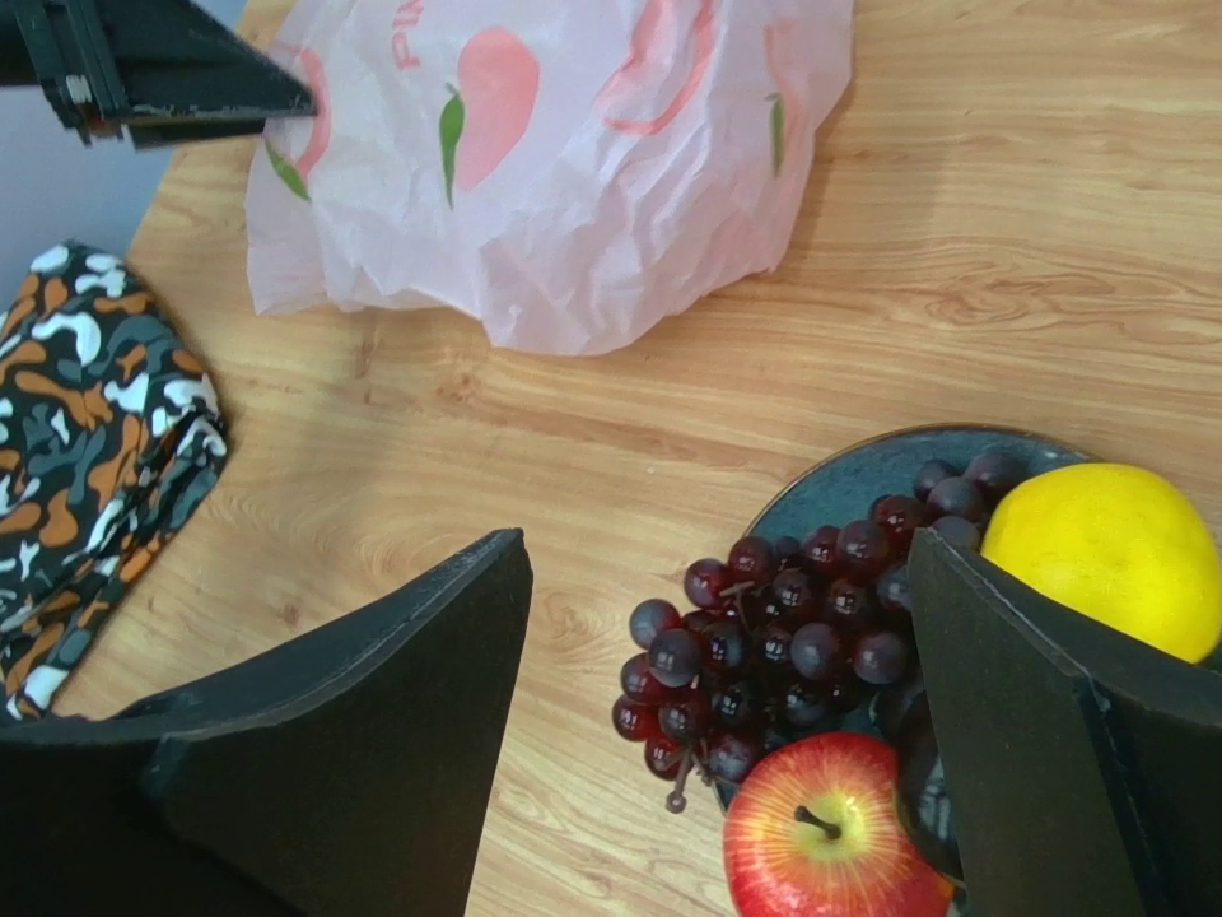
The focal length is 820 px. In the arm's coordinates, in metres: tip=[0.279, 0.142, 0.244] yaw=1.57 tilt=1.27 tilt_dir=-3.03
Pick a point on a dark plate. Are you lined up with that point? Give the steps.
Dark plate: pixel (830, 482)
Going straight down, the gripper lands at: (885, 656)
Error right in the picture: about -0.026 m
Error up in the picture: about 0.082 m
Picture right, in the arm's axes = (cos(yaw), sin(yaw)) = (cos(1.57), sin(1.57)) = (0.001, 1.000)
Picture up, in the arm's axes = (-sin(yaw), cos(yaw)) = (-1.000, 0.001)
Move = error right * picture right + error up * picture up = -0.026 * (0.001, 1.000) + 0.082 * (-1.000, 0.001) = (-0.082, -0.026) m
Target = tip + move = (0.279, 0.142) + (-0.082, -0.026) = (0.197, 0.116) m
Length of the move = sqrt((-0.082)^2 + (-0.026)^2) = 0.086 m
Lined up (within 0.02 m)? 0.086 >= 0.02, so no
